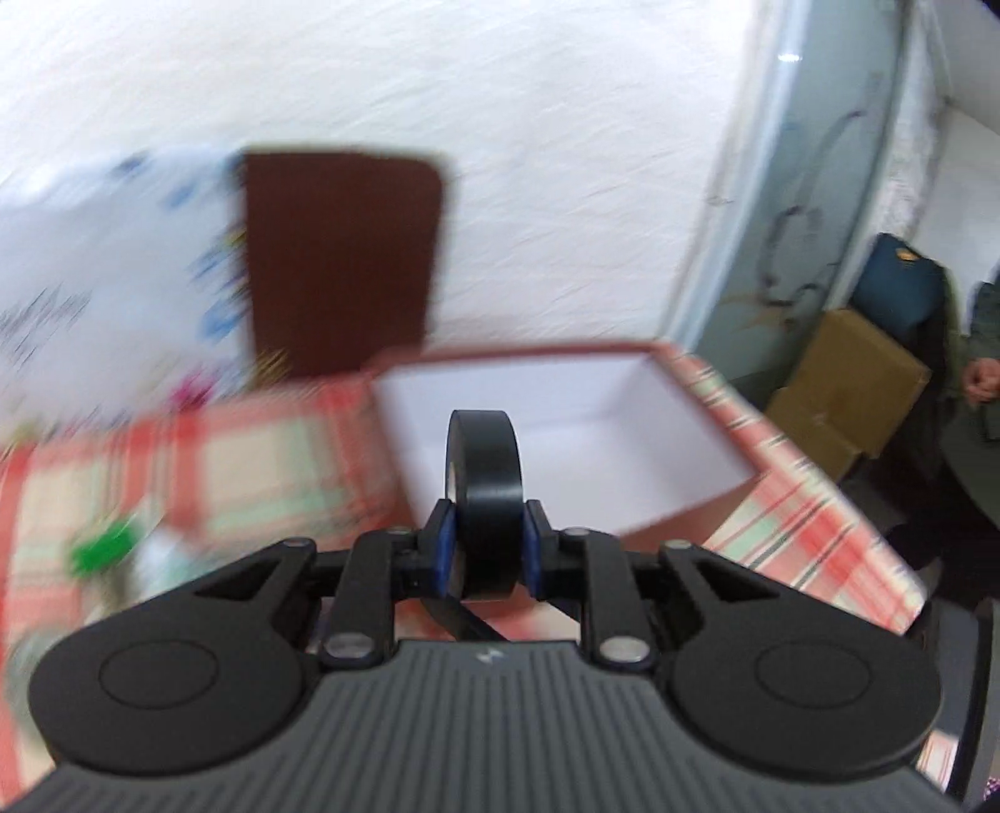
the black roll actual length (m): 0.060
true width of the black roll (m): 0.019
